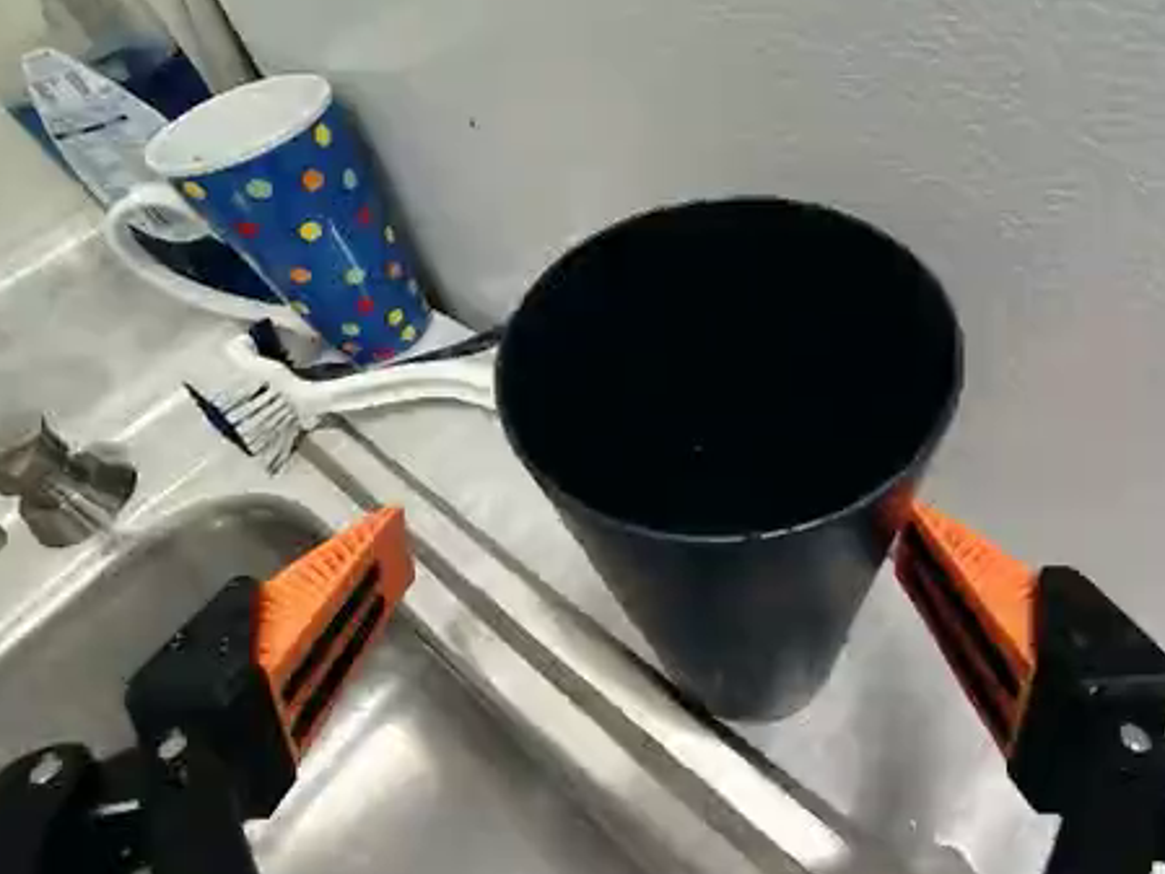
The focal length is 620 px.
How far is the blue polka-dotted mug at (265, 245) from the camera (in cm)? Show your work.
Actual size ≈ 12.5 cm
Edges: (170, 293), (377, 190)
Apparent size = sqrt((377 - 170)^2 + (293 - 190)^2) = 231 px
Distance from the camera = focal length * actual size / apparent size = 620 * 12.5 / 231 = 33.5 cm
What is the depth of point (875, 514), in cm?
10.0
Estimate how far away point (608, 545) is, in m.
0.11
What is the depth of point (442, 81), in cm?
24.5
